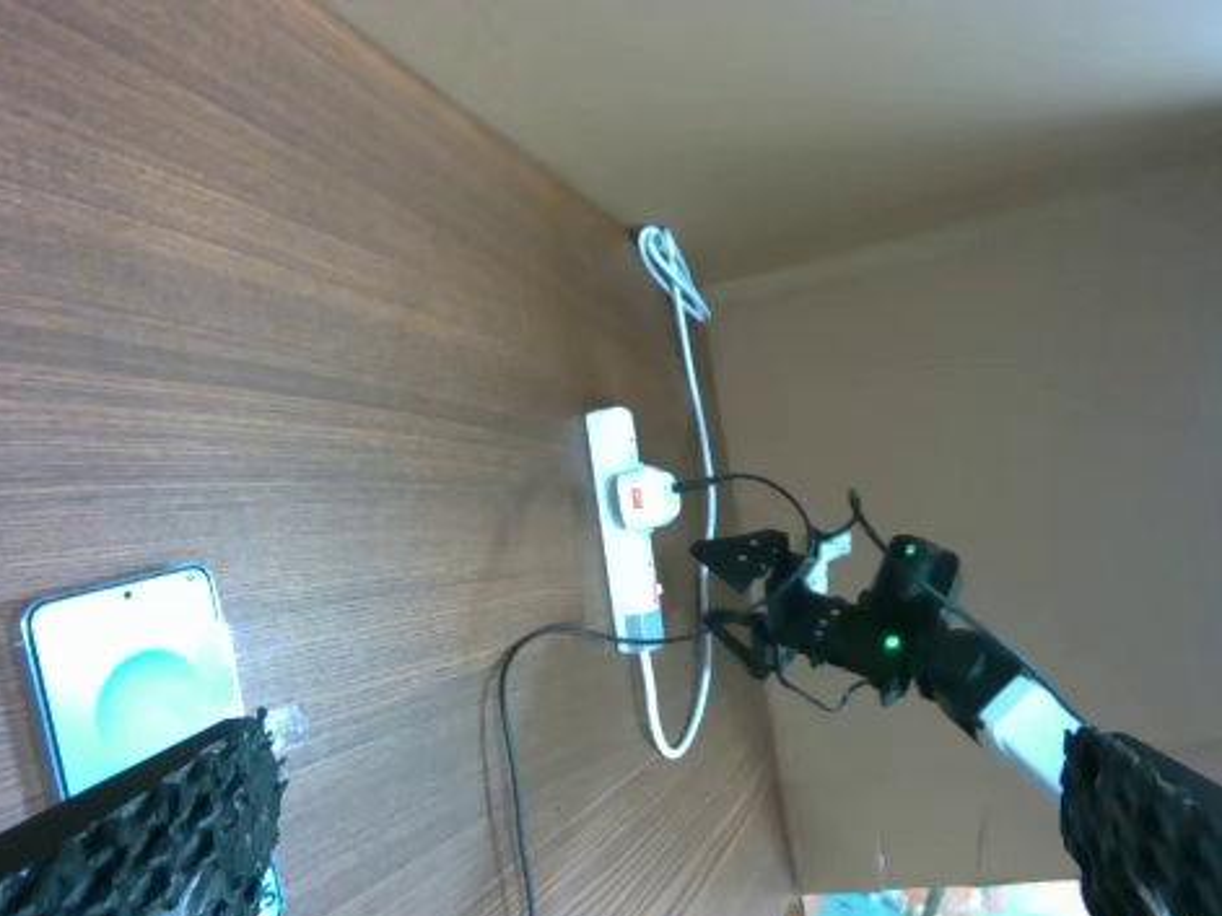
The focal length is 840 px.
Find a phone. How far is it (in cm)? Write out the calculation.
Pixel: (128, 644)
Edges: (38, 702), (235, 656)
Apparent size = √((235 - 38)² + (702 - 656)²) = 202 px
Physical size ≈ 7.2 cm
Depth = focal length · physical size / apparent size = 840 · 7.2 / 202 = 29.9 cm
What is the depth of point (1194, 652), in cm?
92.9
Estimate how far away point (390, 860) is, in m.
0.403
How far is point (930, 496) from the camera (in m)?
1.013
